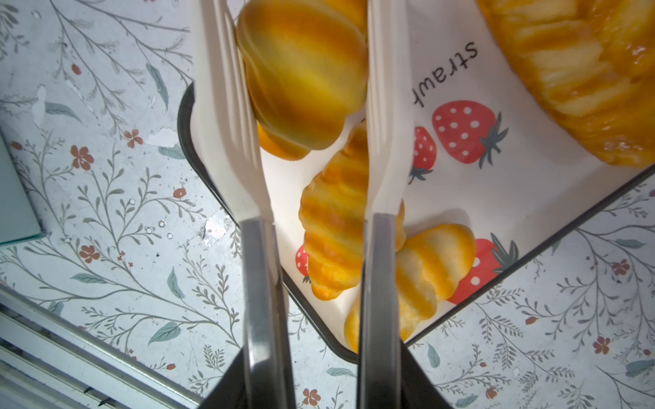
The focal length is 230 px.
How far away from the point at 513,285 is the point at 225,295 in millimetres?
268

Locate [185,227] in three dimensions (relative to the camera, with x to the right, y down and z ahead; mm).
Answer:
(-121, 23, 199)

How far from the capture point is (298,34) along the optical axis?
0.270 ft

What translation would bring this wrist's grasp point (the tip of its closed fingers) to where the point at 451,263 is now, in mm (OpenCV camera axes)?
(97, -4, 79)

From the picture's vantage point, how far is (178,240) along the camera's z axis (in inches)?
7.88

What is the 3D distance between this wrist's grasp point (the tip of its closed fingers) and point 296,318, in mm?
133

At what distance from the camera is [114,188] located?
193 millimetres

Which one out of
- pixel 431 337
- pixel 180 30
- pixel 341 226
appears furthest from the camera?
pixel 431 337

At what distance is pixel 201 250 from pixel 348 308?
0.461 feet

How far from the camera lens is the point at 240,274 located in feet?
0.675

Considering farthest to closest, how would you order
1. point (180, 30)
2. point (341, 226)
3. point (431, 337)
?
1. point (431, 337)
2. point (180, 30)
3. point (341, 226)

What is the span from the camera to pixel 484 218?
20.2 cm

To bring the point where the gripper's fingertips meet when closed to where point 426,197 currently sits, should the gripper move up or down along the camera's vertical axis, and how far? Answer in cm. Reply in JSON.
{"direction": "up", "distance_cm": 5.2}

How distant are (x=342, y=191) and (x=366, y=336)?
9.9 centimetres

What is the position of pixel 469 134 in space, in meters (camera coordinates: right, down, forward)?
(0.121, -0.051, 0.192)

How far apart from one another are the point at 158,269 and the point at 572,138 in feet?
1.228

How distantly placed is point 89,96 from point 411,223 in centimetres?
28.2

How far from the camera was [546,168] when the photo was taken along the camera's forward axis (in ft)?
0.645

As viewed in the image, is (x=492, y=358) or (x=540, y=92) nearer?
(x=540, y=92)

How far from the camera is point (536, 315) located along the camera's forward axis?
0.219m

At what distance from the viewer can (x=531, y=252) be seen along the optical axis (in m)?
0.194

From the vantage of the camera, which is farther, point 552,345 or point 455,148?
point 552,345

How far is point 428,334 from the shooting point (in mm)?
219

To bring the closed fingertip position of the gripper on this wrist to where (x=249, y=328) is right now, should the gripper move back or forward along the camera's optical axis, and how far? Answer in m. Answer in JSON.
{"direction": "back", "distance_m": 0.033}

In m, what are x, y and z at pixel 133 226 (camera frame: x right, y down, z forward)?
(-0.166, 0.022, 0.198)

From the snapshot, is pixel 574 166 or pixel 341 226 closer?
pixel 341 226

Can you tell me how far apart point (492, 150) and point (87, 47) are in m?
0.335
